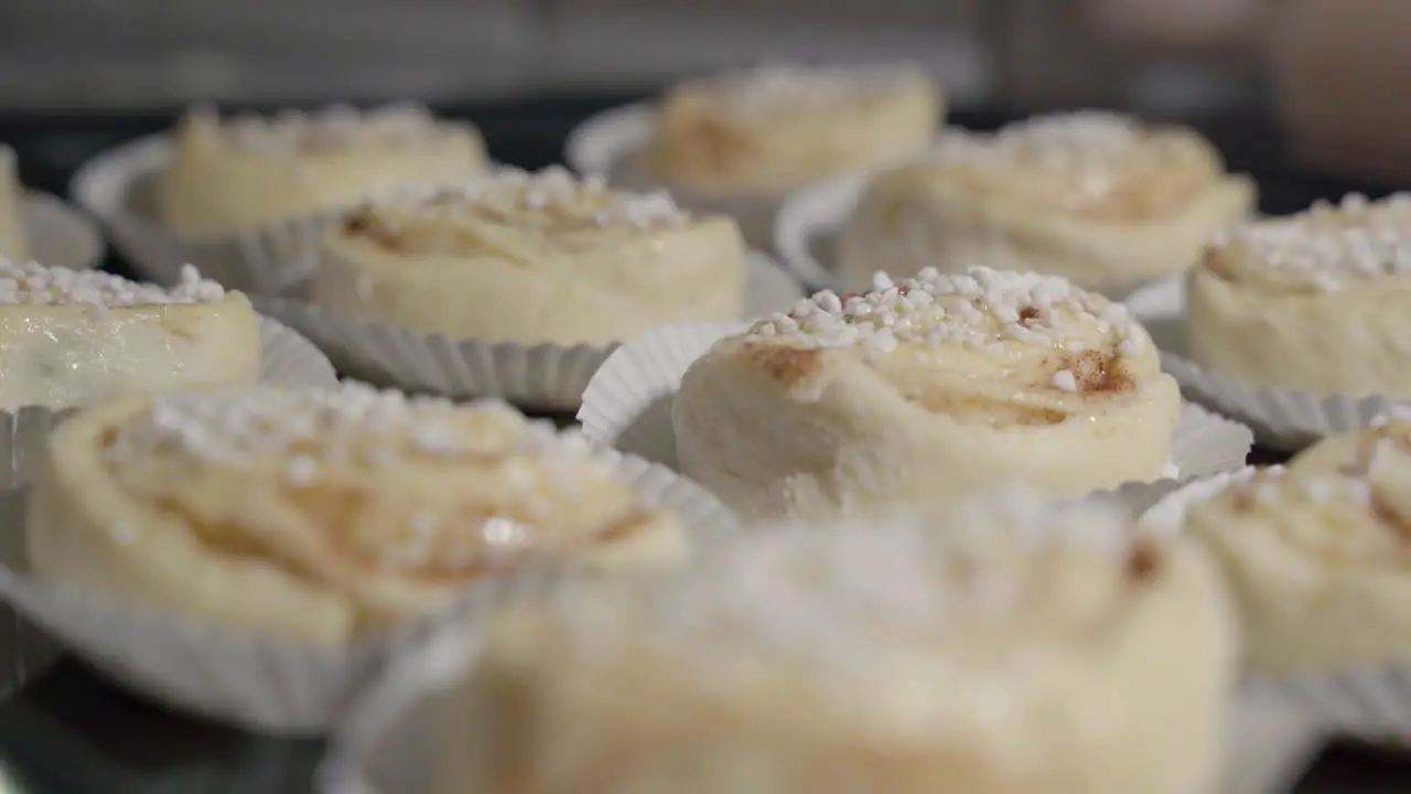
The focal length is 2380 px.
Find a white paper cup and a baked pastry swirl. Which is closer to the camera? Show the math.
White paper cup: at (680, 345), depth ≈ 42.9 cm
Baked pastry swirl: at (322, 508), depth ≈ 31.3 cm
Depths: 31.3 < 42.9
Answer: baked pastry swirl
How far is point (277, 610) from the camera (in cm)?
30.6
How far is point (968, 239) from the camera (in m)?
0.498
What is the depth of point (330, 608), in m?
0.305
